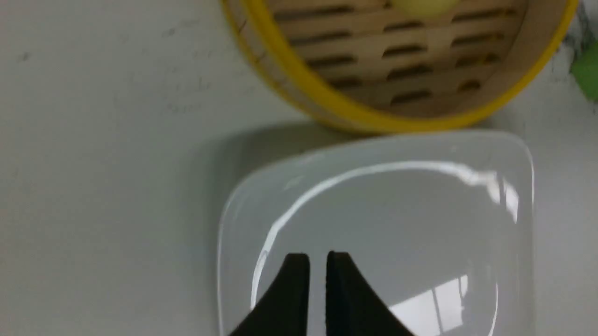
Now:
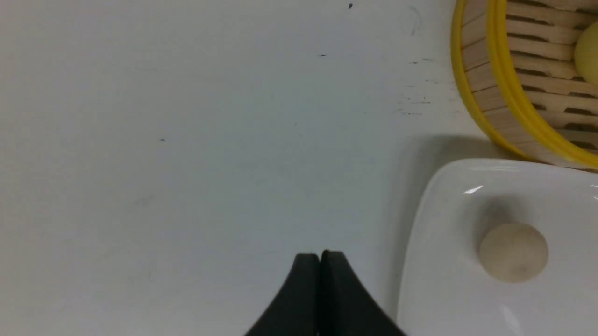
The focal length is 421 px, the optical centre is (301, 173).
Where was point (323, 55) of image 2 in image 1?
[25, 55]
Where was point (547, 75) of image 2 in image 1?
[351, 10]
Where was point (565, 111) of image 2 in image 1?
[384, 55]
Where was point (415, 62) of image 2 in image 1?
[171, 32]
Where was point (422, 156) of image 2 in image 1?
[220, 157]
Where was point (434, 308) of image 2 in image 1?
out of view
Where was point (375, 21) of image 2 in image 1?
out of view
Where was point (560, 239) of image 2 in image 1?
[419, 208]
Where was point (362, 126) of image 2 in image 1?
[121, 140]
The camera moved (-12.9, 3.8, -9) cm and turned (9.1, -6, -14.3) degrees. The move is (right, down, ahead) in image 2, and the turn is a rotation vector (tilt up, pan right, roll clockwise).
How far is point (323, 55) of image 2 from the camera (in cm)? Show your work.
Match in image 1: (25, 55)
Lens distortion: small
Without the rotation = (25, 55) rotated by (-9.1, 6, 14.3) degrees = (119, 76)
Parallax in x = 119 - 323 = -204 px
Pixels from centre = 119 - 301 = -182 px
Depth = (focal length * move right - pixels from centre * move ahead) / parallax = (421 * (-12.9) - (-182) * (-9)) / (-204) = (-5430.9 - 1638) / (-204) = -7068.9 / (-204) = 34.7 cm
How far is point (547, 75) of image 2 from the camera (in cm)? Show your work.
Match in image 1: (351, 10)
Lens distortion: small
Without the rotation = (351, 10) rotated by (-9.1, 6, 14.3) degrees = (423, 102)
Parallax in x = 423 - 547 = -124 px
Pixels from centre = 423 - 301 = 122 px
Depth = (focal length * move right - pixels from centre * move ahead) / parallax = (421 * (-12.9) - 122 * (-9)) / (-124) = (-5430.9 - (-1098)) / (-124) = -4332.9 / (-124) = 34.9 cm
